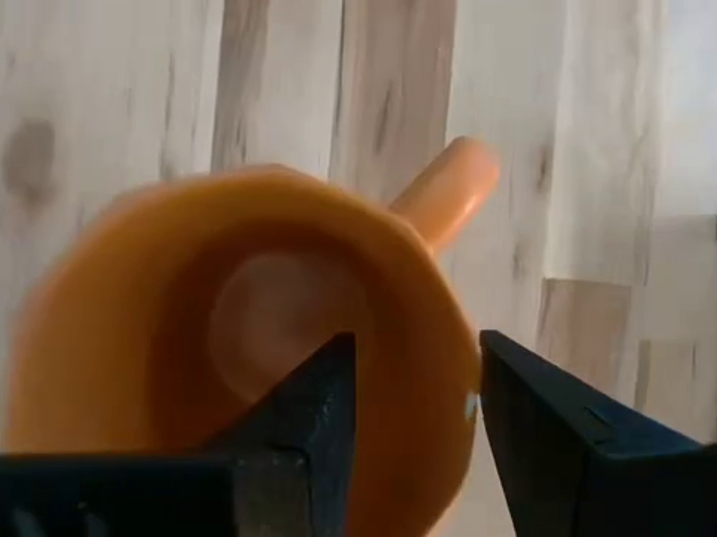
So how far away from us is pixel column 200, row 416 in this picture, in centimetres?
13.4 cm.
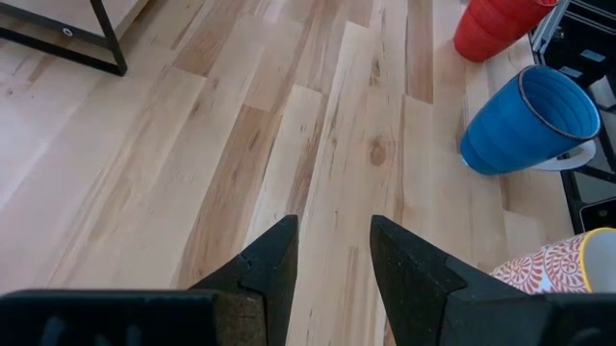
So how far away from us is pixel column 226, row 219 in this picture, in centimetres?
26.7 cm.
